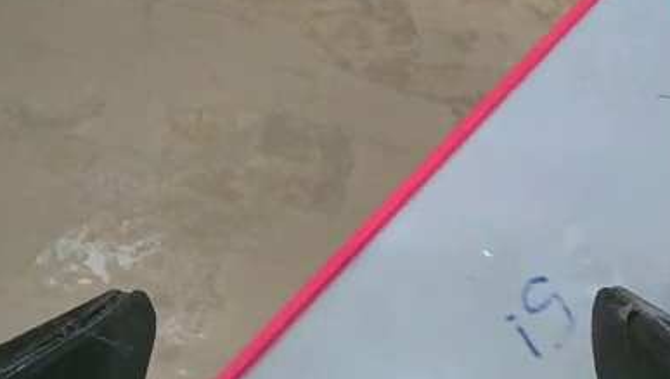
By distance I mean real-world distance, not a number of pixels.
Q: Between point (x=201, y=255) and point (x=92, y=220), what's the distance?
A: The distance of point (x=201, y=255) from point (x=92, y=220) is about 0.078 m.
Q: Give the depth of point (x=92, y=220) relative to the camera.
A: The estimated depth of point (x=92, y=220) from the camera is 0.528 m.
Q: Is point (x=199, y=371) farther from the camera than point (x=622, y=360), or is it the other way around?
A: Of point (x=199, y=371) and point (x=622, y=360), the more remote from the camera is point (x=199, y=371).
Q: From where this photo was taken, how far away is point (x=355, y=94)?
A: The camera is separated from point (x=355, y=94) by 0.606 m.
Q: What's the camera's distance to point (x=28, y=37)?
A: Point (x=28, y=37) appears at a camera distance of 0.592 m.
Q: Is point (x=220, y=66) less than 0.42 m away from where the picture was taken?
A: no
